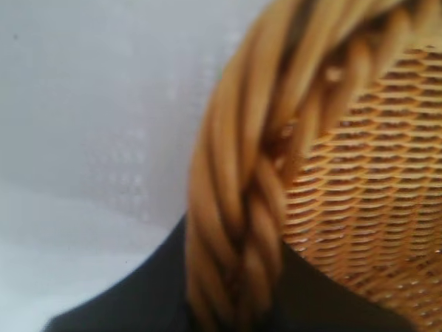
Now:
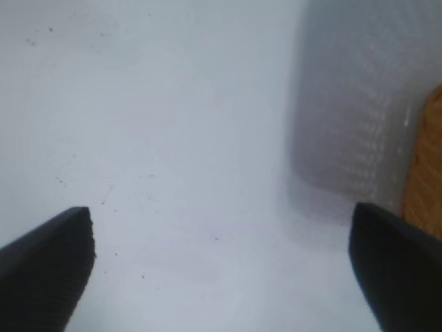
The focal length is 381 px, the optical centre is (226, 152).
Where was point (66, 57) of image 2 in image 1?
out of view
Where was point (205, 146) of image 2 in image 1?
out of view
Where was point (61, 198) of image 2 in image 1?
out of view
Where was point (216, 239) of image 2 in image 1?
out of view
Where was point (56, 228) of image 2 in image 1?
on the gripper
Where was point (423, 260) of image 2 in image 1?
on the gripper
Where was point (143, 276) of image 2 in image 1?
out of view
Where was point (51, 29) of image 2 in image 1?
out of view
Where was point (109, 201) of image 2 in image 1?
out of view
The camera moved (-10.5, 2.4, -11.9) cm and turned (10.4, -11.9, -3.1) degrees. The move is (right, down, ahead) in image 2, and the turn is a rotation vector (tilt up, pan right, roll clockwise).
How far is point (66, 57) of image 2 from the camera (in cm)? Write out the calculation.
Match in image 1: out of view, so can't triangulate
Depth ≈ 24.5 cm
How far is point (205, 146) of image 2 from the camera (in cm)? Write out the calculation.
Match in image 1: out of view, so can't triangulate
Depth ≈ 27.0 cm
